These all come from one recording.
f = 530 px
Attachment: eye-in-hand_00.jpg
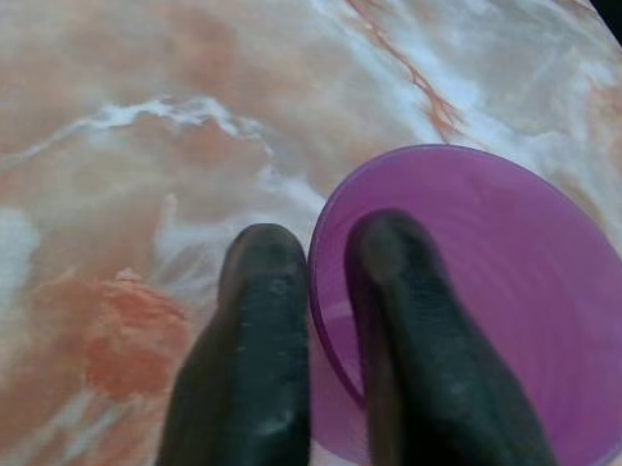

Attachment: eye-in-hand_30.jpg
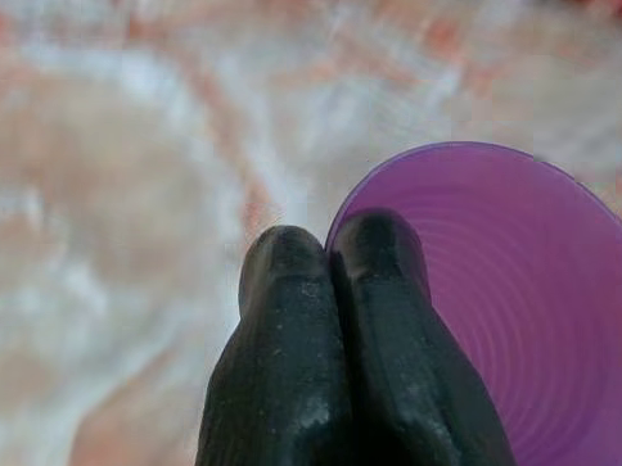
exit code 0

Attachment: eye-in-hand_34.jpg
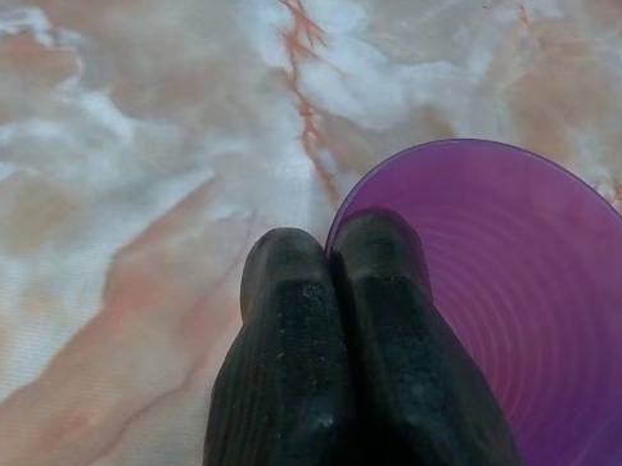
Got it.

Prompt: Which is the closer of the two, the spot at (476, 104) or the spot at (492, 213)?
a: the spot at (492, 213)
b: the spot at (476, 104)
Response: a: the spot at (492, 213)

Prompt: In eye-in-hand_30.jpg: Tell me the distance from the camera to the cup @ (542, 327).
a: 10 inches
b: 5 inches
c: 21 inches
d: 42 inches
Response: b: 5 inches

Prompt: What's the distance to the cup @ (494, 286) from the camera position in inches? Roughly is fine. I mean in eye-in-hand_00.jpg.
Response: 6 inches.

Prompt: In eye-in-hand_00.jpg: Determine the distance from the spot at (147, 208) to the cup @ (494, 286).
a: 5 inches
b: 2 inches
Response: a: 5 inches

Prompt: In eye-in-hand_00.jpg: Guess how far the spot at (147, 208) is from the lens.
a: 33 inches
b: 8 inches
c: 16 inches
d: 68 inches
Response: b: 8 inches

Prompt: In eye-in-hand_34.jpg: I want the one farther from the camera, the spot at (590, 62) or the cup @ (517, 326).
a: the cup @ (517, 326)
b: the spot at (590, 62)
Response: b: the spot at (590, 62)

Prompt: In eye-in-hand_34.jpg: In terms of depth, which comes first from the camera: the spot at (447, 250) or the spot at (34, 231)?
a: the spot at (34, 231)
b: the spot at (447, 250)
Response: b: the spot at (447, 250)

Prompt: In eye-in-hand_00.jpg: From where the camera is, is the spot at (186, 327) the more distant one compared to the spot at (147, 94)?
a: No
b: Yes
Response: a: No

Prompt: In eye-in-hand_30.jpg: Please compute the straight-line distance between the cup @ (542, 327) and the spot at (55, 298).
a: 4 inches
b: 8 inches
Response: b: 8 inches

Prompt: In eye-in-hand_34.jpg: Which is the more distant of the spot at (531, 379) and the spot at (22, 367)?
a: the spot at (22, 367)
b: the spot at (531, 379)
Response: a: the spot at (22, 367)

